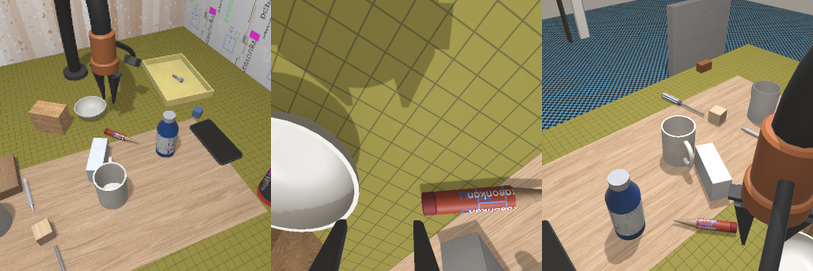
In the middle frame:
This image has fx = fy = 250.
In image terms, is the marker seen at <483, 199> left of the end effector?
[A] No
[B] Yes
[A] No
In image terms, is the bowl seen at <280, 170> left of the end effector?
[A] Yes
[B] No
[A] Yes
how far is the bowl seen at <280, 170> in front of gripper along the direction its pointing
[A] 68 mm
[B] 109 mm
[A] 68 mm
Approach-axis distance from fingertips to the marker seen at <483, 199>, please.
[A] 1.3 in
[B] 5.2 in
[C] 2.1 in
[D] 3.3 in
[C] 2.1 in
